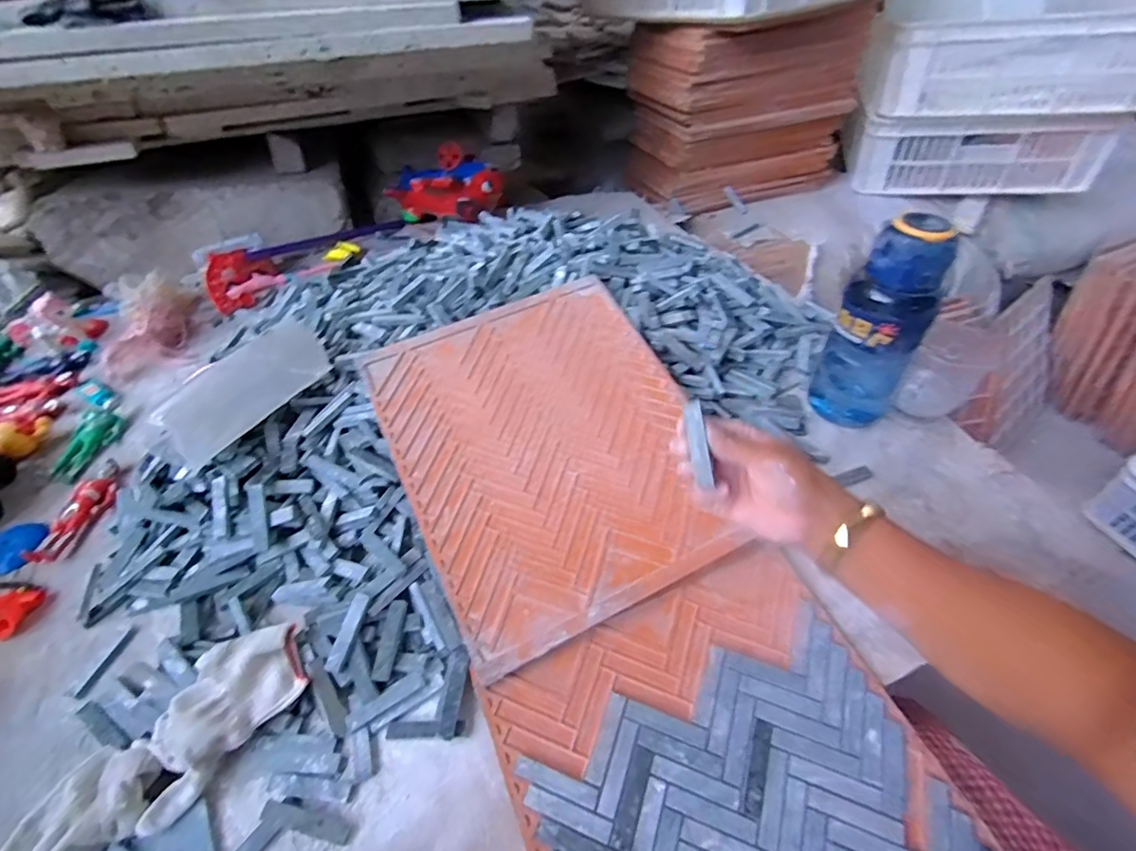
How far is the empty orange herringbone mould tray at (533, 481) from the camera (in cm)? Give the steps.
Opposite edges: (476, 316), (616, 615)
Real size ≈ 34.3 cm
Apparent size = √((616 - 476)² + (615 - 316)²) = 330 px
Focal length ≈ 530 px
Depth = focal length × real size / apparent size = 530 × 34.3 / 330 = 55.1 cm
